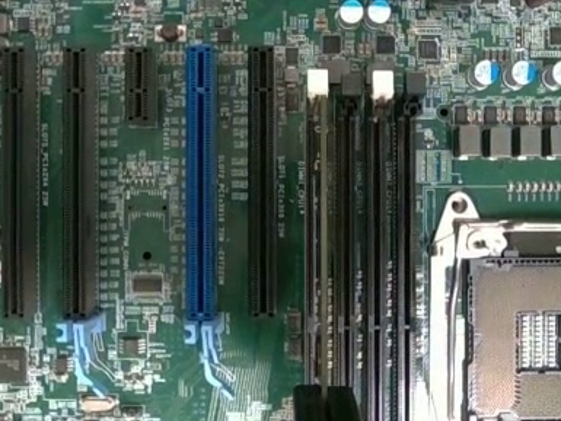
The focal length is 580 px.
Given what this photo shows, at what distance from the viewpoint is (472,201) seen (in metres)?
0.199

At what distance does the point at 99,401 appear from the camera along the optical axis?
198 mm

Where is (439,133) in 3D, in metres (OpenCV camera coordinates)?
(0.055, -0.027, 0.199)

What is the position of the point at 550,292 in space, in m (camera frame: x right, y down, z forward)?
(0.093, 0.028, 0.199)

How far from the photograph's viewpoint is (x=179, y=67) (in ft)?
0.648

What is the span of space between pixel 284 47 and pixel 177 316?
0.330ft

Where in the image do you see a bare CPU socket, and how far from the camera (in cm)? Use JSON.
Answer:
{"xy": [539, 337], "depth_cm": 19.9}

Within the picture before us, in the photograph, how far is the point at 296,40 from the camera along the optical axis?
7.77 inches

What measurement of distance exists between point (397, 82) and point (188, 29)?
0.074 meters

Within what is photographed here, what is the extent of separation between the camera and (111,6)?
19.6cm

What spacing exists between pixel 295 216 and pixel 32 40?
110 mm

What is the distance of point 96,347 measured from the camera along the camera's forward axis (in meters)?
0.200

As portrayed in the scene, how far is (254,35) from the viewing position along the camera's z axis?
0.197 m

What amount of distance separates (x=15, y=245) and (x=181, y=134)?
0.067m

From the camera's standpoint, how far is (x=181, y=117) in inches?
7.80
